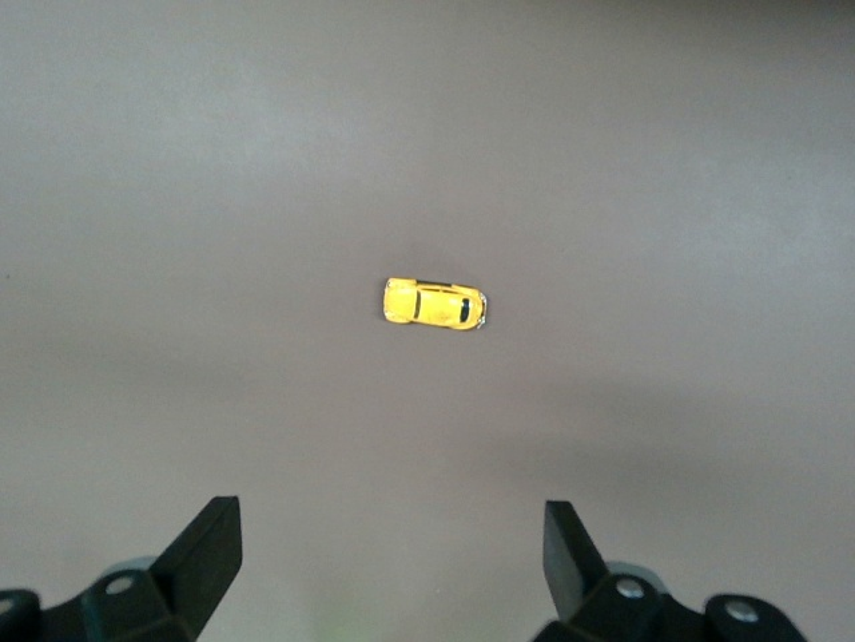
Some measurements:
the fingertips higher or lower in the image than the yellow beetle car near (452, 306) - lower
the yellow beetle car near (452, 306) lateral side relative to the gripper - right
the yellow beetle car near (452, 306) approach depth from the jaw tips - 15 inches
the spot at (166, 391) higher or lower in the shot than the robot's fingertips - higher
